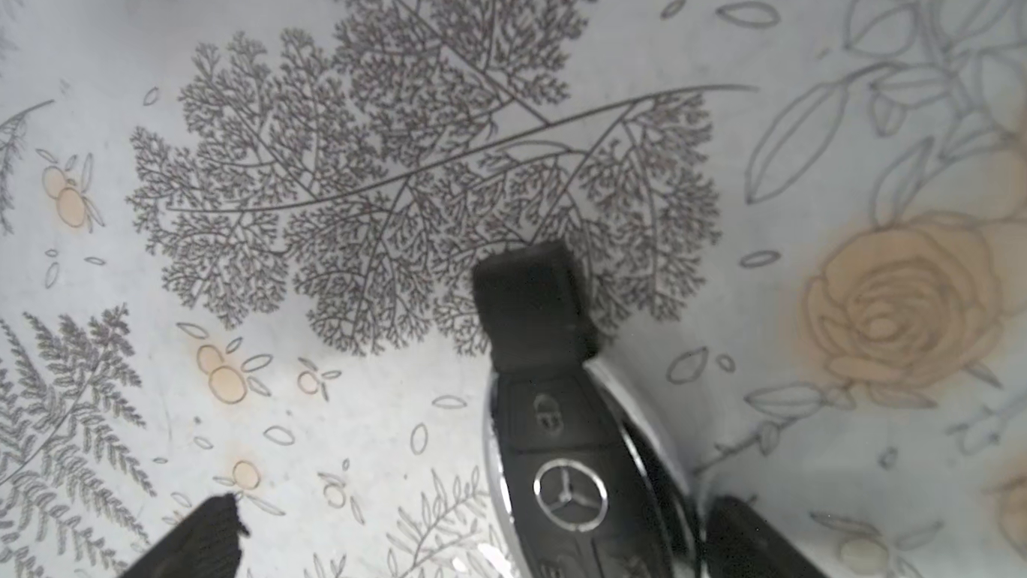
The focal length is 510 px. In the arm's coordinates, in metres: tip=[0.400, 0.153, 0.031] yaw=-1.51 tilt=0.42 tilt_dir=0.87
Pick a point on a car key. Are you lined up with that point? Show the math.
Car key: at (581, 460)
Going straight down, the gripper lands at: (481, 508)
Error right in the picture ≈ 0.019 m
Error up in the picture ≈ 0.015 m
Picture right, in the arm's axes = (cos(yaw), sin(yaw)) = (cos(-1.51), sin(-1.51)) = (0.061, -0.998)
Picture up, in the arm's axes = (-sin(yaw), cos(yaw)) = (0.998, 0.061)
Move = error right * picture right + error up * picture up = 0.019 * (0.061, -0.998) + 0.015 * (0.998, 0.061) = (0.016, -0.018) m
New position = tip + move = (0.400, 0.153) + (0.016, -0.018) = (0.416, 0.135) m
Length of the move = sqrt(0.016^2 + (-0.018)^2) = 0.024 m
Lined up (within 0.02 m)? 0.024 >= 0.02, so no
